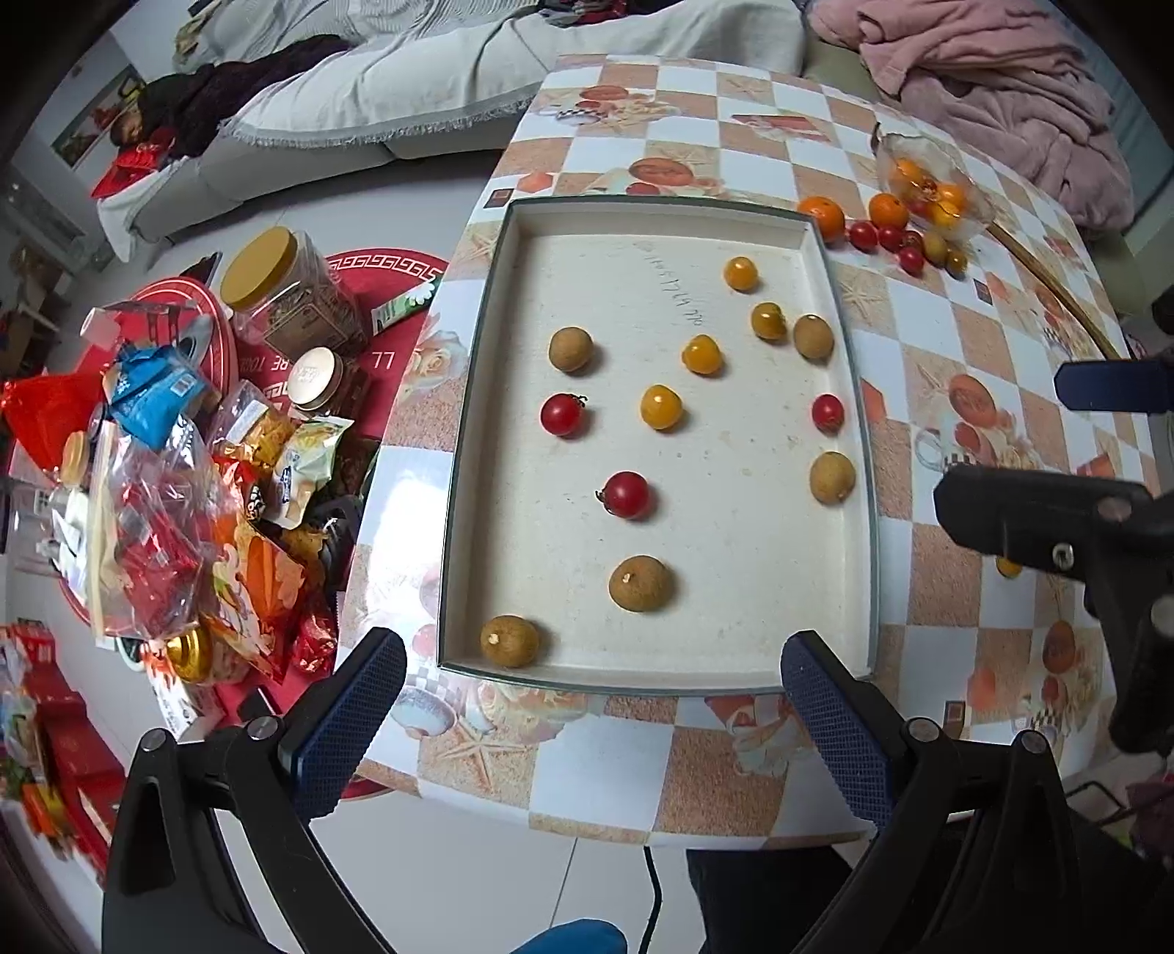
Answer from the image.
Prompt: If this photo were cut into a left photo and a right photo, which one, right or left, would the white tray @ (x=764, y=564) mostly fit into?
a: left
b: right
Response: b

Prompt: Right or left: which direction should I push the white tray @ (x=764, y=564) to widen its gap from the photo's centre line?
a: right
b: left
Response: a

